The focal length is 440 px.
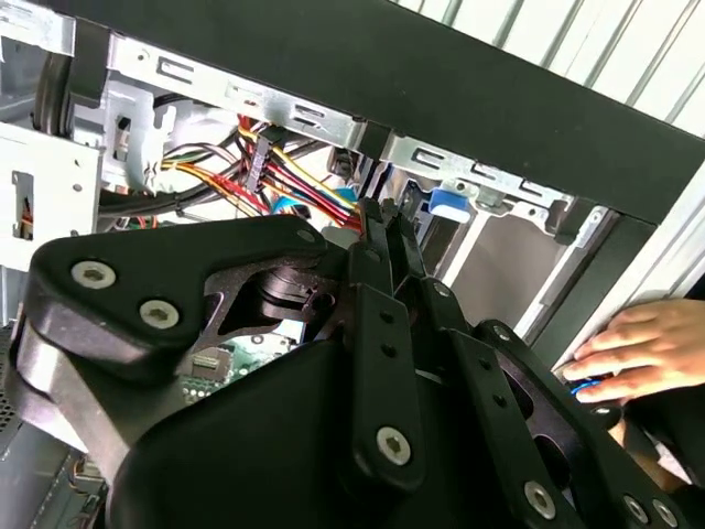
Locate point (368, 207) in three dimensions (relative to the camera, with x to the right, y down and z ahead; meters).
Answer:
(0.006, -0.019, 0.151)

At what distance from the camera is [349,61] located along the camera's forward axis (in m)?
0.14

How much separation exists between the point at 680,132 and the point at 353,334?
0.518 ft

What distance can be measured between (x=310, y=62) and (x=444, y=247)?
0.10 m

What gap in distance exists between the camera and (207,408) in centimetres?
6.6

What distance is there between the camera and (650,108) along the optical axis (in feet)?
1.11

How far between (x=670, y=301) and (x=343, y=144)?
0.43 metres

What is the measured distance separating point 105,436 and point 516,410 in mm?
73

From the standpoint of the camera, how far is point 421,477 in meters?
0.06

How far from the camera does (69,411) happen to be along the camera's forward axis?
0.230ft

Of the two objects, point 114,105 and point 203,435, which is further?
point 114,105

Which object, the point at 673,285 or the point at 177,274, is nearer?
the point at 177,274

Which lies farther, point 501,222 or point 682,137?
point 501,222

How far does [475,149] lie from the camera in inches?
6.22

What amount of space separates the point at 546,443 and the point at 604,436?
0.01m

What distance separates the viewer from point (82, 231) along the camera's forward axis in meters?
0.17

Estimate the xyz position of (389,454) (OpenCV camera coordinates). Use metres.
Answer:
(0.006, 0.028, 0.063)

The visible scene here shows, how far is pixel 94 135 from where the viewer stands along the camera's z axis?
0.26 meters

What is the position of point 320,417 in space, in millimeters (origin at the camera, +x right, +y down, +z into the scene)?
(-5, 26, 73)

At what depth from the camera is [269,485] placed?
59 mm

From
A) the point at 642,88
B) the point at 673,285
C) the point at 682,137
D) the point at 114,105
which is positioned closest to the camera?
the point at 682,137

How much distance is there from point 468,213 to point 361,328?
0.11 meters

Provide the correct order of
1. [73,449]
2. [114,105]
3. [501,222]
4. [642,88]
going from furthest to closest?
[73,449]
[642,88]
[501,222]
[114,105]
